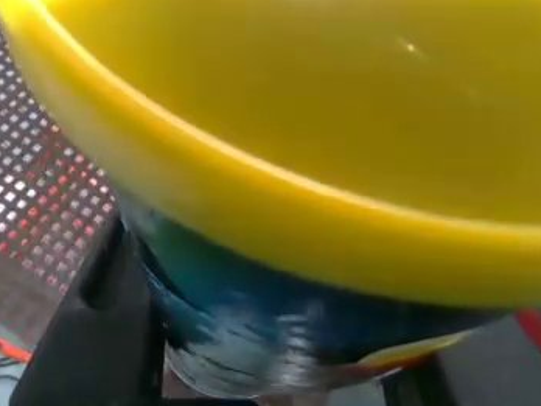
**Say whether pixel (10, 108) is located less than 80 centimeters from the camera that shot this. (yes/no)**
Yes

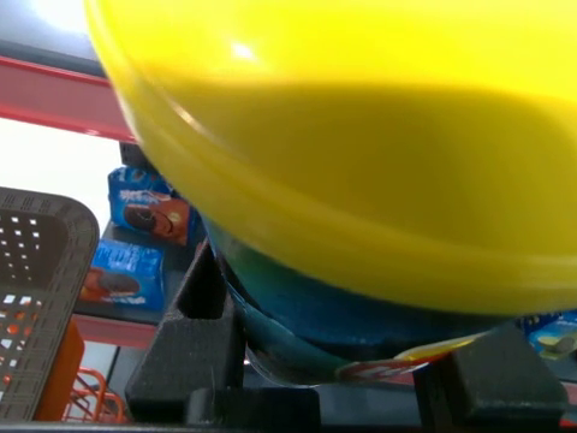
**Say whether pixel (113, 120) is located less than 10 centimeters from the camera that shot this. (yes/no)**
No

